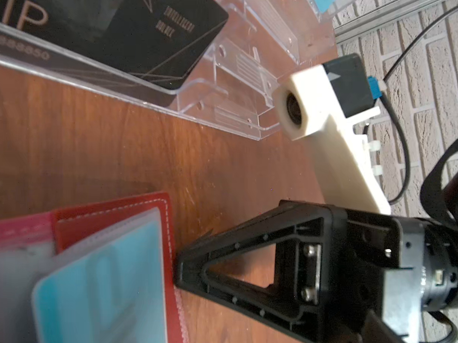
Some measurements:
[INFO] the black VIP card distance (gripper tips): 117 millimeters
